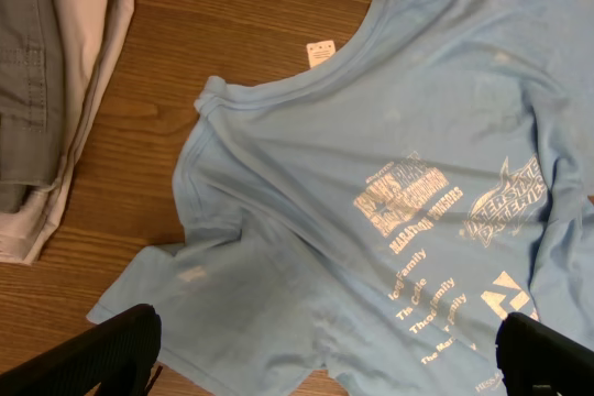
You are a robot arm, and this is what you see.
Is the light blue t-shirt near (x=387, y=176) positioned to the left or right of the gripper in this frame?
Right

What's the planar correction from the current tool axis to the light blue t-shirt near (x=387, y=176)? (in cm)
5.4 centimetres right, then 6.0 centimetres down

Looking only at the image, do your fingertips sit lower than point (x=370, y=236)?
Yes

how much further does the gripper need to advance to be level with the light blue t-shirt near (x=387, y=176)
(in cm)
Approx. 24.8 centimetres

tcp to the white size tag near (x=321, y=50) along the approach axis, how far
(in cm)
Approx. 29.1 centimetres

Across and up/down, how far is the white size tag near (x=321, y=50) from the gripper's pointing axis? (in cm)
0.9 centimetres left, then 5.1 centimetres up

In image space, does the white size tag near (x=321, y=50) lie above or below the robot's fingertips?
Above

